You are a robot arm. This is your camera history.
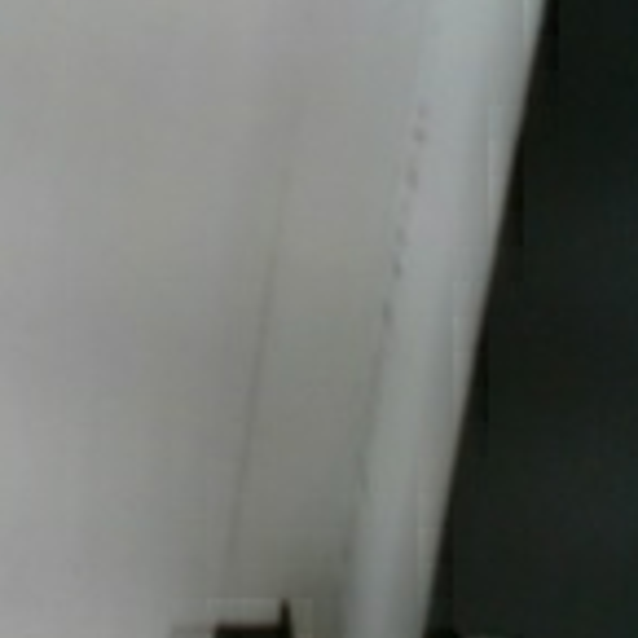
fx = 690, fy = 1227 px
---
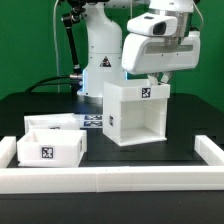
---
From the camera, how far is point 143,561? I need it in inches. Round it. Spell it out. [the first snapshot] Five inches
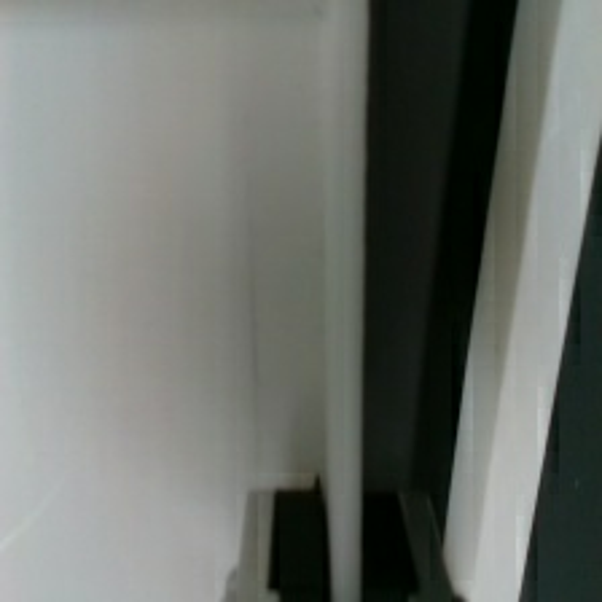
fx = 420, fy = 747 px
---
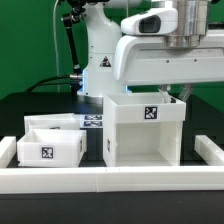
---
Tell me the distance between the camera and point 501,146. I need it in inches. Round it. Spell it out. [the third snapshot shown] Seven inches
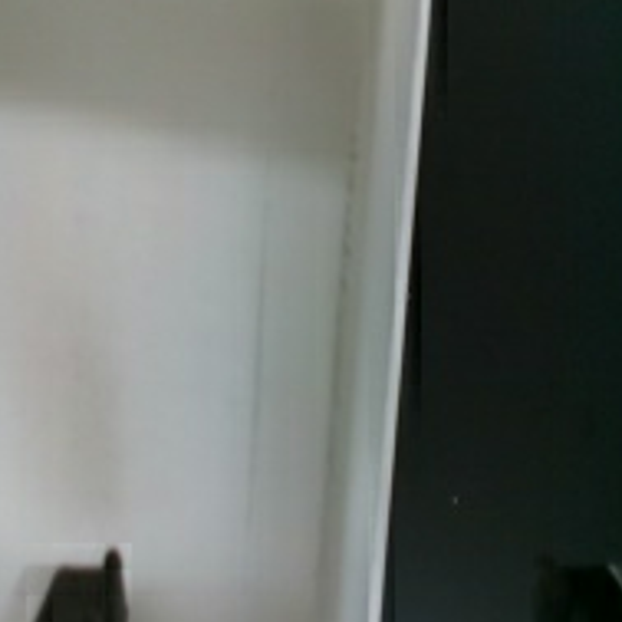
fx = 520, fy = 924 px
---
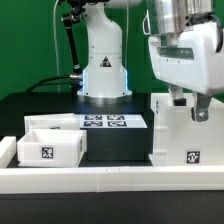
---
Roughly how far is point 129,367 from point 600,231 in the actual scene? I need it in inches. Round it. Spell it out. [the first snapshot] Five inches
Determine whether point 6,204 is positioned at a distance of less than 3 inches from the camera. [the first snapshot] No
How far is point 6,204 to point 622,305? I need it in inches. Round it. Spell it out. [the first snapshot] Six inches
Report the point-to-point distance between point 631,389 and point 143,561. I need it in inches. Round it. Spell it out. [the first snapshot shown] Five inches
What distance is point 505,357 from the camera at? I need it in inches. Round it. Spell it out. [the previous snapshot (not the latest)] Eight inches
